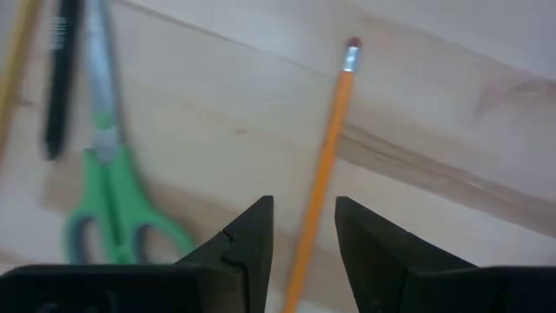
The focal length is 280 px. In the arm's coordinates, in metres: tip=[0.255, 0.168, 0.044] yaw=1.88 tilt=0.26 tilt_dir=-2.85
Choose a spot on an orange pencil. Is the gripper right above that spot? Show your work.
Orange pencil: at (323, 165)
Spot straight below the gripper: (294, 177)
Offset right in the picture ≈ 0.017 m
Offset up in the picture ≈ 0.007 m
Picture right, in the arm's axes = (cos(yaw), sin(yaw)) = (cos(1.88), sin(1.88)) = (-0.304, 0.953)
Picture up, in the arm's axes = (-sin(yaw), cos(yaw)) = (-0.953, -0.304)
Move = offset right × picture right + offset up × picture up = 0.017 × (-0.304, 0.953) + 0.007 × (-0.953, -0.304) = (-0.012, 0.014) m
Goal = tip + move = (0.255, 0.168) + (-0.012, 0.014) = (0.243, 0.182) m
Distance to move = √((-0.012)² + 0.014²) = 0.018 m
Lined up (within 0.02 m)? 0.018 < 0.02, so yes
